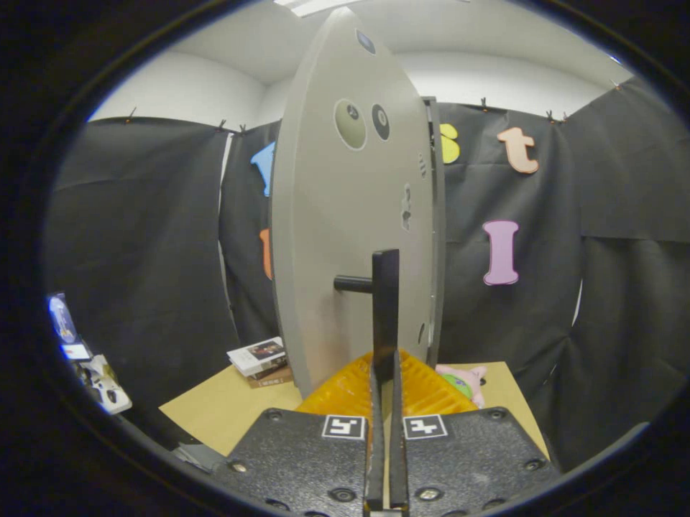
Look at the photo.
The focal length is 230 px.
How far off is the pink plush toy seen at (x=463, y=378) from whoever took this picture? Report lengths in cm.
53.3 centimetres

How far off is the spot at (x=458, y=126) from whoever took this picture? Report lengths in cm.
77.8 centimetres

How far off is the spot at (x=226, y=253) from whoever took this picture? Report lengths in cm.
114.0 centimetres

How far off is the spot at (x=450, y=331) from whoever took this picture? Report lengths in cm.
87.0 centimetres

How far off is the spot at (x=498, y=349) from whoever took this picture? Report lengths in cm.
79.6 centimetres

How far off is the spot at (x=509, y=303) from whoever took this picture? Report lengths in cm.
76.8 centimetres

